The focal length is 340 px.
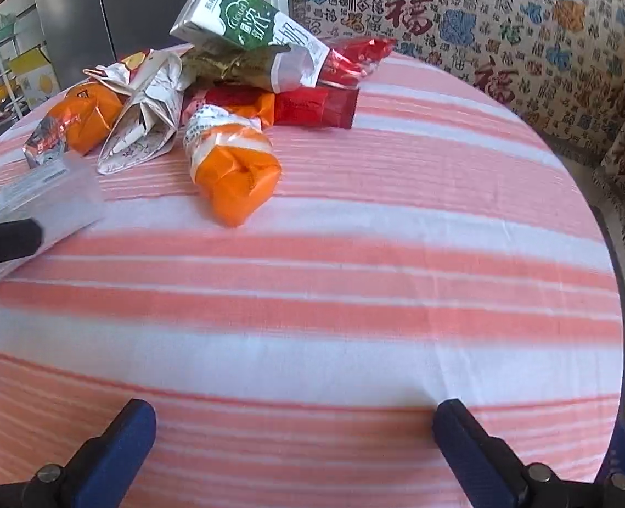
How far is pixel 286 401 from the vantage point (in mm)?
132

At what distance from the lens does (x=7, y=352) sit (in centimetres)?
13.8

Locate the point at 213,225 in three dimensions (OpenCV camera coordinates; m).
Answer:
(-0.059, -0.018, 0.197)

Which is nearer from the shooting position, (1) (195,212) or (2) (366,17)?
(1) (195,212)

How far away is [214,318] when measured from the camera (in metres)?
0.16

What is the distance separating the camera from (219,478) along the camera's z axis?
4.31 inches

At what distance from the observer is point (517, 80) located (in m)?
0.66

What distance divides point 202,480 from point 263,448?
29mm

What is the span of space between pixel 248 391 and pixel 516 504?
112mm

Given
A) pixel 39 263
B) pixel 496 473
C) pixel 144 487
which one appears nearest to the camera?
pixel 496 473

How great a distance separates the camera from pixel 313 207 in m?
0.21

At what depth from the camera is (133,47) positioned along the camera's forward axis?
0.85 m

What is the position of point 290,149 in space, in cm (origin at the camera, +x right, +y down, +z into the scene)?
(-1.6, -8.1, 25.1)

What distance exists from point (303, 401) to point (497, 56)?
0.88 m

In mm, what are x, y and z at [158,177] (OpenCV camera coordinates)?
(-115, -61, 235)

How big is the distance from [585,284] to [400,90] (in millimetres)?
270

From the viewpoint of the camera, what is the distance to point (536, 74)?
618 mm

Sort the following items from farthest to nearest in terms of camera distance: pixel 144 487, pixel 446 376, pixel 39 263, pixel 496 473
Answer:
pixel 39 263 → pixel 446 376 → pixel 144 487 → pixel 496 473

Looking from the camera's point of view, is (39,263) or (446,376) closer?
(446,376)

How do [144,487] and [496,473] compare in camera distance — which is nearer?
[496,473]

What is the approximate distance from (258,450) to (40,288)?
17.5cm

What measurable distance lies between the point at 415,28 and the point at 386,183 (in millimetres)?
704

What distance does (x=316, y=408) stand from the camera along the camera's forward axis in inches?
5.09
